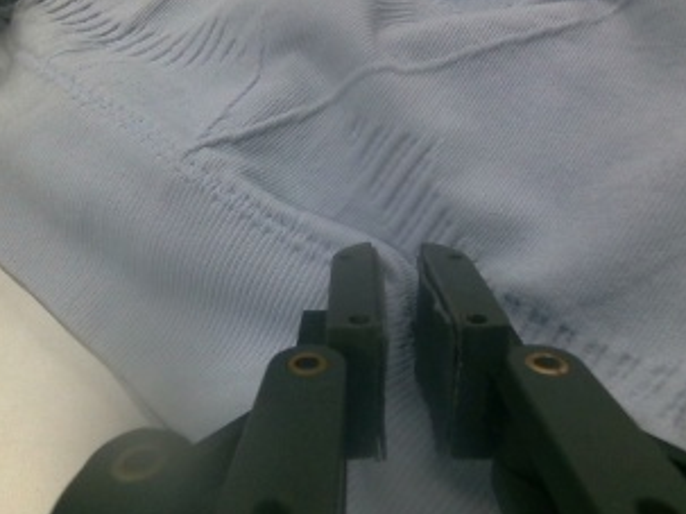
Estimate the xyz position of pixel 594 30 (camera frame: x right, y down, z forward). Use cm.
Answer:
(6.6, -6.0, 12.7)

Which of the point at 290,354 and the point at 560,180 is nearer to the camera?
the point at 290,354

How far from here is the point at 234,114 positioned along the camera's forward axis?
0.501 feet

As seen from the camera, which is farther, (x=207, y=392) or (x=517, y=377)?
(x=207, y=392)

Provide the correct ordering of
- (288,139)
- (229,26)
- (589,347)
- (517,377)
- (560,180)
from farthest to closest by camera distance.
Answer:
(229,26) → (288,139) → (560,180) → (589,347) → (517,377)

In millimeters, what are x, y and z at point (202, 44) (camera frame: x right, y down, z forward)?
(-49, -74, 171)

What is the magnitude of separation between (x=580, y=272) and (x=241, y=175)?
3.47 inches

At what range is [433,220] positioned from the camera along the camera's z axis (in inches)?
4.58

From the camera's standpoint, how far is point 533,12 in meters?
0.131

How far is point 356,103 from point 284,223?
0.146 feet

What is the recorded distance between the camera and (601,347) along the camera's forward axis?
0.308 ft

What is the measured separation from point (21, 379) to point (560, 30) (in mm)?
168

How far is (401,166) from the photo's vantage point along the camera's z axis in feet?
0.405

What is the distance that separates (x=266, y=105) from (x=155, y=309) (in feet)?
0.230

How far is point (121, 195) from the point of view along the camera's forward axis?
0.141 m

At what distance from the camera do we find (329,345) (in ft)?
0.238

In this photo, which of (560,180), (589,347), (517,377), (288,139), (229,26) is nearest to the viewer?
(517,377)

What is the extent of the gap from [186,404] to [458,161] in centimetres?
8.4

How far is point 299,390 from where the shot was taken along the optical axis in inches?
2.40

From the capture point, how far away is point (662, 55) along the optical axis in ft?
0.384

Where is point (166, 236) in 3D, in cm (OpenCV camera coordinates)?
(-4.5, -0.5, 12.6)

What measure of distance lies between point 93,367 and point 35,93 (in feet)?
0.377

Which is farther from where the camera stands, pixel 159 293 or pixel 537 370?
pixel 159 293
